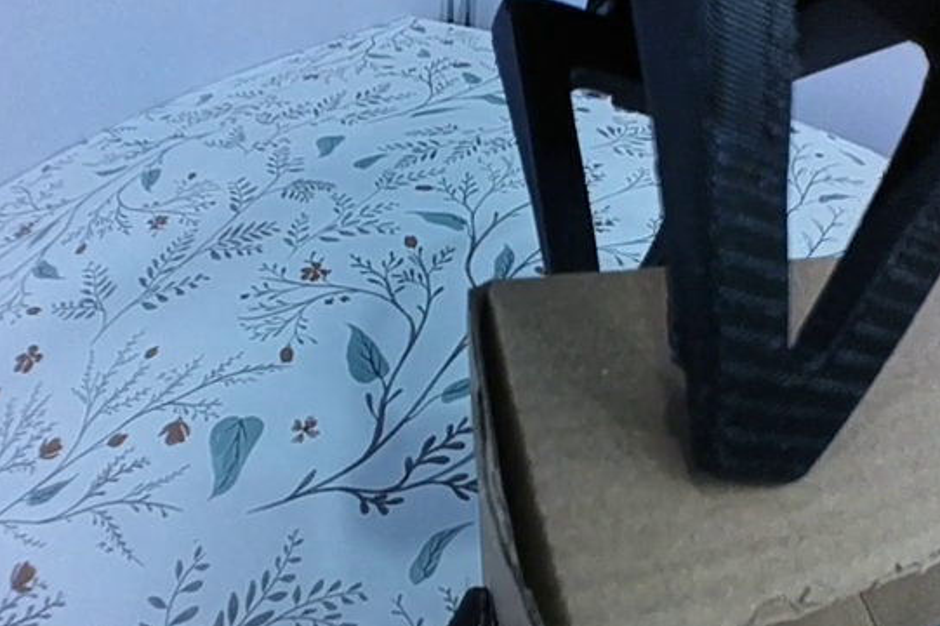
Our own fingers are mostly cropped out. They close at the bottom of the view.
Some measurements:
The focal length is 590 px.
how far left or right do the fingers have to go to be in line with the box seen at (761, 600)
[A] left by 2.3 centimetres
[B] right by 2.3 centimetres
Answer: [B]
